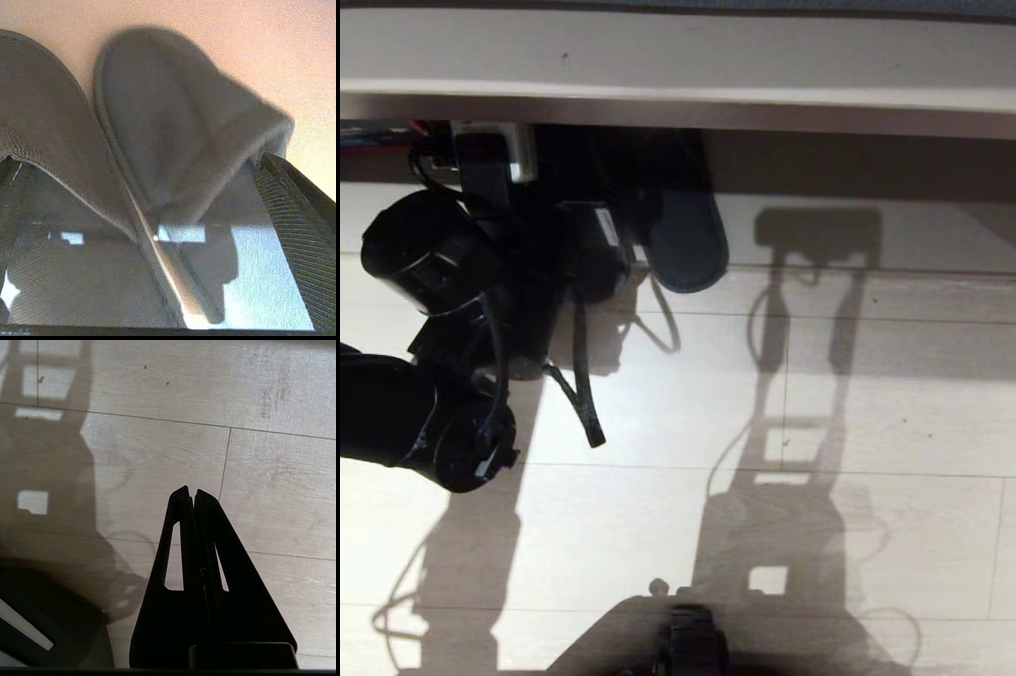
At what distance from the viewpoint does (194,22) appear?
0.297 m

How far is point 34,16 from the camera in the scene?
0.238 meters

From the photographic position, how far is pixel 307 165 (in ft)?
0.948

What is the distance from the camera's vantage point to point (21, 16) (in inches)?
9.23

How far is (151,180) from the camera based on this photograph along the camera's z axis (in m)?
0.188

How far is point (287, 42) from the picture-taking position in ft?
1.085

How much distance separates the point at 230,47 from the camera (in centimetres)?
30.2

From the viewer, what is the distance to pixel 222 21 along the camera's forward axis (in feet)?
1.015
